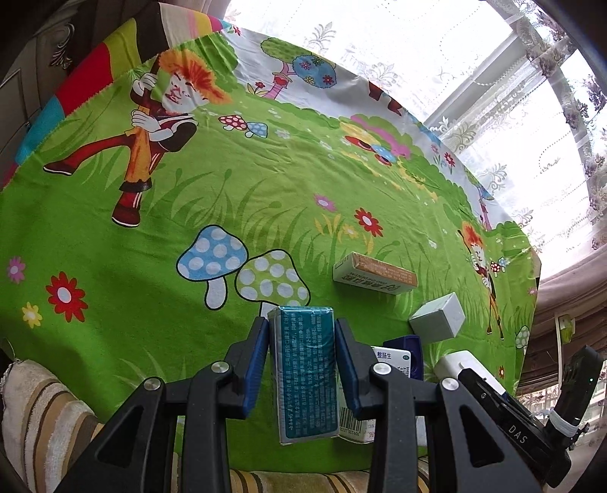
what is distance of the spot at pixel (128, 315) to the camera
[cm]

11.9 centimeters, roughly.

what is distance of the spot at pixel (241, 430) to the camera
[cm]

12.0 centimeters, roughly.

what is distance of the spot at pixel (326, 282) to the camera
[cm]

19.6 centimeters, roughly.

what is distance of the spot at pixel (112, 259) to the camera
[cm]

12.6 centimeters, roughly.

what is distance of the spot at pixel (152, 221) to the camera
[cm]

15.3 centimeters, roughly.

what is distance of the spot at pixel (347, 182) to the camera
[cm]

27.3 centimeters, roughly.

